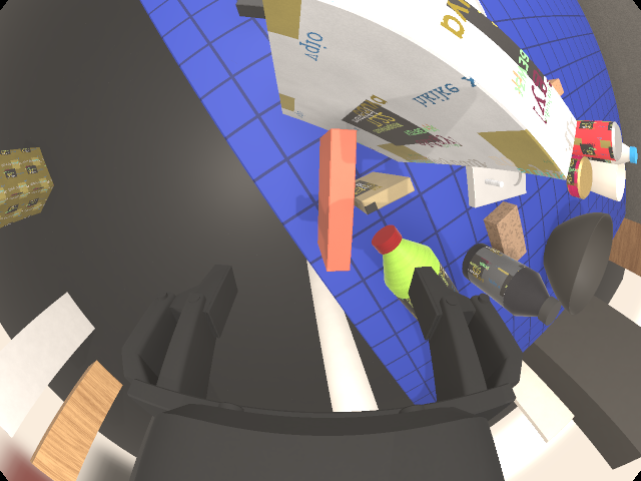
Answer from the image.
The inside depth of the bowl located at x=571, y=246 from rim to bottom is 104 mm.
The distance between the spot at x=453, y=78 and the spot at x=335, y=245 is 153 mm.
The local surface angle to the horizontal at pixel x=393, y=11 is 0 degrees.
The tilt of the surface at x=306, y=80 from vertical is 0 degrees.
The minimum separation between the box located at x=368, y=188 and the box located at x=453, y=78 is 23 mm.
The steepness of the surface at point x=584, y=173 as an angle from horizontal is 2 degrees.
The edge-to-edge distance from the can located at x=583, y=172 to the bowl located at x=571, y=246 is 37 mm.
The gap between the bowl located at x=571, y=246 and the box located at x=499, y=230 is 82 mm.
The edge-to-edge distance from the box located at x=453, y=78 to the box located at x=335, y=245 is 4 mm.
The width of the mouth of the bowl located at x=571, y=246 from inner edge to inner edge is 192 mm.
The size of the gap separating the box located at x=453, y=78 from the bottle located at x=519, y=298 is 167 mm.
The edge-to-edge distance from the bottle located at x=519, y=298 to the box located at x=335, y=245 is 191 mm.
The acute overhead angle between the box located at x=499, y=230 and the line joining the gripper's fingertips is 55 degrees.
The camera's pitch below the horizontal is 71 degrees.
